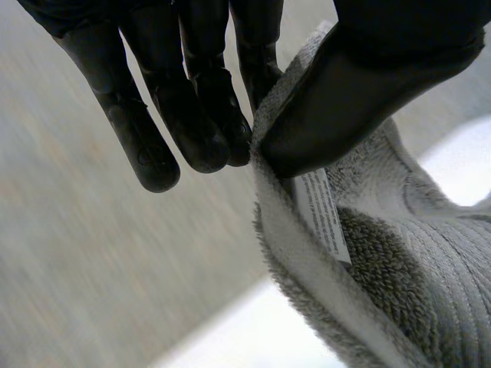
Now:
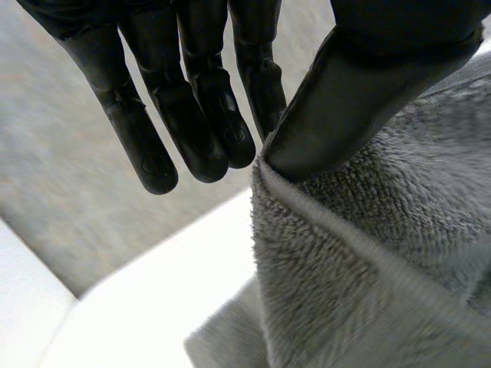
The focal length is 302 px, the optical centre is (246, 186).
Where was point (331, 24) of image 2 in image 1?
hidden
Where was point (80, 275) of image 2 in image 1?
out of view
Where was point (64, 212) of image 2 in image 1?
[54, 339]
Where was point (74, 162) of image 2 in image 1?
[73, 278]
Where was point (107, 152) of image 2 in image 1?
[112, 265]
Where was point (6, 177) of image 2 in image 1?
out of view
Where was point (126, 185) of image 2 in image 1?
[130, 300]
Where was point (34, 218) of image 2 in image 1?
[16, 351]
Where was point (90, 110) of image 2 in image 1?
[98, 222]
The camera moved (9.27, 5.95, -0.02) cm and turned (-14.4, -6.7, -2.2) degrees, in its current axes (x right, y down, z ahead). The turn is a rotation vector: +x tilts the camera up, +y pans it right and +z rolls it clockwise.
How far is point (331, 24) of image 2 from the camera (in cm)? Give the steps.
Match in image 1: hidden, so can't triangulate
Depth by eye ≈ 62.7 cm
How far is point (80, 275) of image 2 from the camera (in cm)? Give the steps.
Match in image 1: out of view, so can't triangulate
Depth by eye ≈ 64.0 cm
